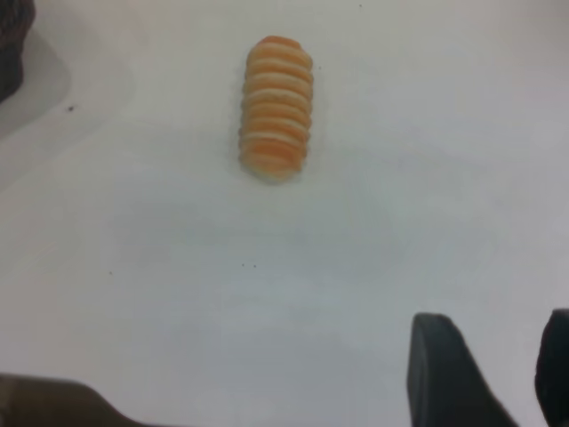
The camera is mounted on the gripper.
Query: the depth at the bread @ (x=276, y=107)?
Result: 0.463m.
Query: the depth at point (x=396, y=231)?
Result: 0.463m.
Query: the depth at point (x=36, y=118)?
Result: 0.501m.
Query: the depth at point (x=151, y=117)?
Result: 0.506m.
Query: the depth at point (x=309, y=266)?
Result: 0.446m.
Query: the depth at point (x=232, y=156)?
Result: 0.491m.
